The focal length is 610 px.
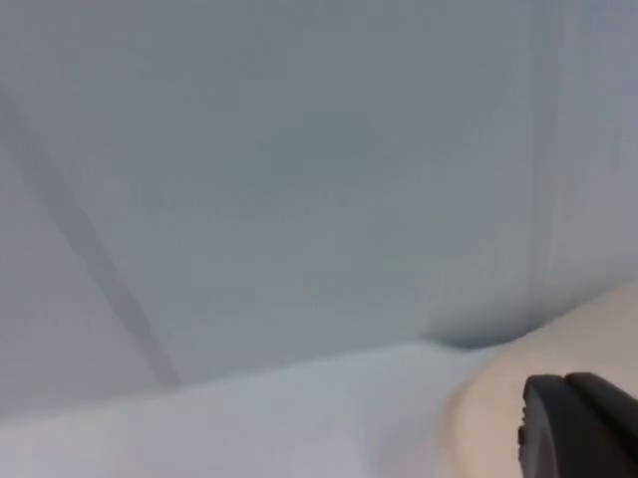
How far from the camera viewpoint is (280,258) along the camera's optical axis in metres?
0.560

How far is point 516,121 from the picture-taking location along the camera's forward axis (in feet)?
1.664

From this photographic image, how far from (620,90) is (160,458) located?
1.727ft

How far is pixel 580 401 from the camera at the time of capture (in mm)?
103

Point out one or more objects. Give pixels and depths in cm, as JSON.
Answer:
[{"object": "box", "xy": [488, 399], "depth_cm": 37.7}]

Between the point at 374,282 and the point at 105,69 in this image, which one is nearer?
the point at 105,69

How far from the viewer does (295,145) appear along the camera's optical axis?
1.585 feet

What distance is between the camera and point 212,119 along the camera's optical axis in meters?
0.454

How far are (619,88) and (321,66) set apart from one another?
249 mm

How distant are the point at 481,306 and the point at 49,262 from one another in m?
0.424

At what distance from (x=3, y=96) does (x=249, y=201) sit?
7.55 inches

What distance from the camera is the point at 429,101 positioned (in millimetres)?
479

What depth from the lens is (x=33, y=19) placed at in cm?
38.7

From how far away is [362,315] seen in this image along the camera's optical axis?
63.0 centimetres

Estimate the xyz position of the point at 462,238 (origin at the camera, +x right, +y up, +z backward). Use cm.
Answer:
(13.3, 1.1, -58.3)

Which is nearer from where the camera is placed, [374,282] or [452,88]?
[452,88]

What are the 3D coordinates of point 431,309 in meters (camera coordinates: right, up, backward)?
(0.114, -0.062, -0.641)

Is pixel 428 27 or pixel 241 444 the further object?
pixel 241 444
